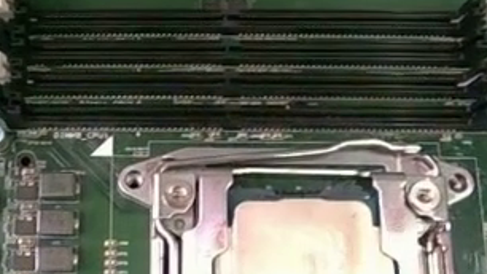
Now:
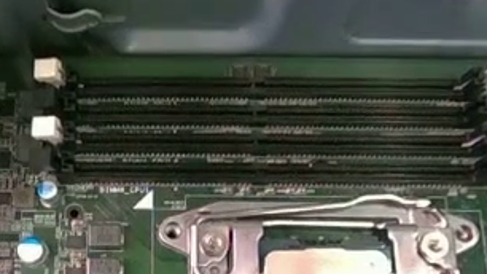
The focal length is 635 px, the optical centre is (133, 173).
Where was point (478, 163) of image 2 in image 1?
[474, 104]
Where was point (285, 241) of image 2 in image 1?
[259, 191]
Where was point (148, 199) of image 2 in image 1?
[108, 146]
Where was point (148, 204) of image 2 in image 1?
[108, 151]
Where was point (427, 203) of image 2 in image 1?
[417, 148]
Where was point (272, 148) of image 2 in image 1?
[246, 89]
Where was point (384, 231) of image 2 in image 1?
[368, 180]
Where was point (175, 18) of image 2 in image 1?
out of view
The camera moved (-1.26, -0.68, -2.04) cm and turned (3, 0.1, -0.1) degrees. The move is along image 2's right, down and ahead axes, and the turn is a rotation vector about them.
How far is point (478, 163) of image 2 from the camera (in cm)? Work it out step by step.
Match in image 1: (474, 104)
Lens distortion: small
Without the rotation = (474, 104) rotated by (-3, -0.1, 0.1) degrees = (471, 138)
Parallax in y = 138 − 163 = -25 px
Pixels from centre = 138 − 173 = -35 px
Depth = (focal length × move down − pixels from centre × move ahead) / parallax = (635 × (-0.68) − (-35) × (-2.04)) / (-25) = (-431.8 − 71.4) / (-25) = -503.2 / (-25) = 20.1 cm
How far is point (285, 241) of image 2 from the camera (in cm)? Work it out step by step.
Match in image 1: (259, 191)
Lens distortion: small
Without the rotation = (259, 191) rotated by (-3, -0.1, 0.1) degrees = (258, 225)
Parallax in x = 258 − 285 = -27 px
Pixels from centre = 258 − 133 = 125 px
Depth = (focal length × move right − pixels from centre × move ahead) / parallax = (635 × (-1.26) − 125 × (-2.04)) / (-27) = (-800.1 − (-255)) / (-27) = -545.1 / (-27) = 20.2 cm
